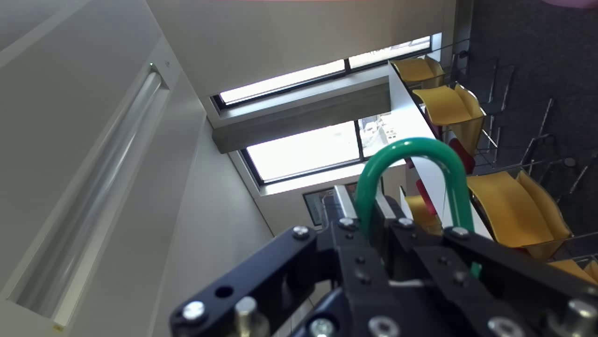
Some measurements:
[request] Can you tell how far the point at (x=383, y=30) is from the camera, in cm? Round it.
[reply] Approximately 324 centimeters.
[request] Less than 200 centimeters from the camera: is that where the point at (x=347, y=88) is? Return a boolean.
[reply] false
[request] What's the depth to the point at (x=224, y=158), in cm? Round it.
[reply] It's about 407 centimeters away.
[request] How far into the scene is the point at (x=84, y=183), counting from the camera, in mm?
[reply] Approximately 1265 millimeters.
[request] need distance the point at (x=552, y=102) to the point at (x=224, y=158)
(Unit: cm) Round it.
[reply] Just about 327 centimeters.
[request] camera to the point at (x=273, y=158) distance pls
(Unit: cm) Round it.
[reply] 460 centimeters or so.
